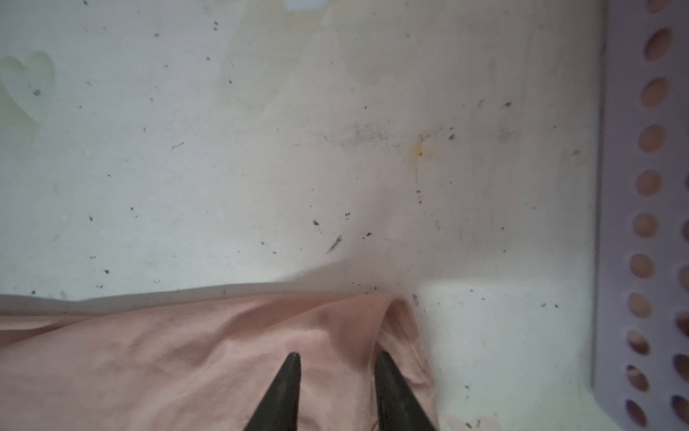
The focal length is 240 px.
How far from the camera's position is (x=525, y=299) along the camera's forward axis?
0.120 metres

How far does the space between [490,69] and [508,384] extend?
0.146 m

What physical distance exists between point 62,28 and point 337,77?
142mm

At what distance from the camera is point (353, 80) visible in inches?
4.50

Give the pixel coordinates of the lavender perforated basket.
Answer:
[626,186]

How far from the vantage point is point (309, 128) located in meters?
0.119

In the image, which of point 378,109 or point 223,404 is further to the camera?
point 223,404

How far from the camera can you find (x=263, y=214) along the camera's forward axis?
126mm

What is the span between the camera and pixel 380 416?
0.082 metres

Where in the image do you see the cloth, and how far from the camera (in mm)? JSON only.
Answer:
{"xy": [186, 354], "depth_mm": 135}

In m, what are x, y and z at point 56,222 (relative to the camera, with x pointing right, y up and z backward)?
(-0.160, 0.004, -0.137)

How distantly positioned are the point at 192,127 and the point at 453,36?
131 millimetres

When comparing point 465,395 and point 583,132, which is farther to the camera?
point 465,395

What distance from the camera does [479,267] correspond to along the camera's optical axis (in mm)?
120

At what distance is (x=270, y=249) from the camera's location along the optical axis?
0.128 meters

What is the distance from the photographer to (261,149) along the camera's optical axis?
0.122 metres

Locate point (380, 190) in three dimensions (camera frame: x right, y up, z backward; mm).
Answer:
(21, 17, -119)

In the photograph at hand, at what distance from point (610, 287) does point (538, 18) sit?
11.4 centimetres
